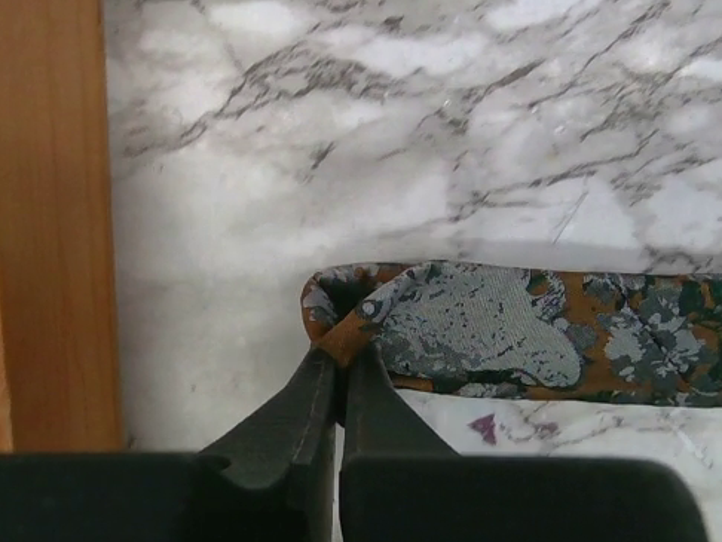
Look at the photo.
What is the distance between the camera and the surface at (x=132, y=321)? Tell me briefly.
Seen from the camera, the surface at (x=132, y=321) lies at a depth of 0.154 metres.
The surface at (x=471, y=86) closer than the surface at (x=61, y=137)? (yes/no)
No
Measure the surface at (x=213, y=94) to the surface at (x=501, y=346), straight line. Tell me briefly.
Measured in 3D, the distance from the surface at (x=213, y=94) to the surface at (x=501, y=346) is 0.094 metres.
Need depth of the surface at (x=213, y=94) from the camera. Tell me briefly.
Relative to the camera, the surface at (x=213, y=94) sits at a depth of 0.144 metres.
